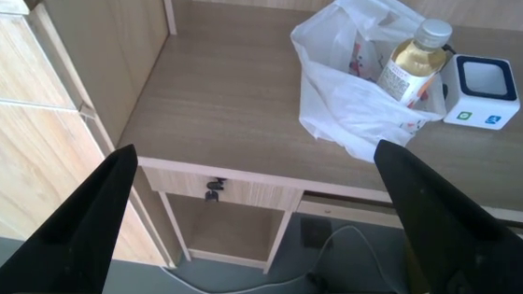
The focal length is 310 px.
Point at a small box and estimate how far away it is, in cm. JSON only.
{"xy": [480, 91], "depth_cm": 49.2}
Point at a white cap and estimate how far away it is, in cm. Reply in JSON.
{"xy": [434, 31], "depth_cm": 38.8}
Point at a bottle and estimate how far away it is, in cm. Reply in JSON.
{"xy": [417, 59], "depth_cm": 41.2}
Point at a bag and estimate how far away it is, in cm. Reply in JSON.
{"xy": [347, 39], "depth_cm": 59.2}
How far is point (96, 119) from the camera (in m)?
0.43
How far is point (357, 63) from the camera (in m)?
0.60
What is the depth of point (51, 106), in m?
0.40
